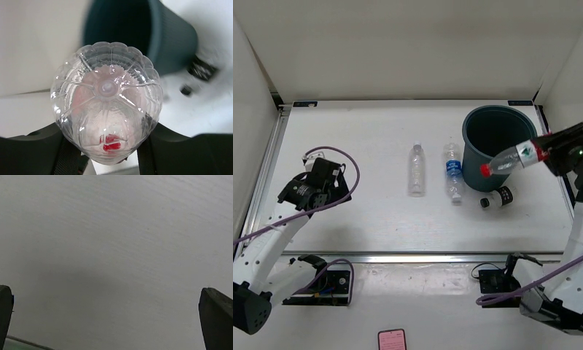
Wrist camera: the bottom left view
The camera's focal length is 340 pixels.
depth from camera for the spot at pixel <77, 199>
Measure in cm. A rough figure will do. 27 cm
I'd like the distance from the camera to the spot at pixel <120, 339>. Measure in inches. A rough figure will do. 12 in
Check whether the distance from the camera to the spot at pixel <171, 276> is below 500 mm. yep
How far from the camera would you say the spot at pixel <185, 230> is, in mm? 276 mm
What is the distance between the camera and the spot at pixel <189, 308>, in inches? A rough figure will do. 12 in
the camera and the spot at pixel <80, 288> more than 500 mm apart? nope
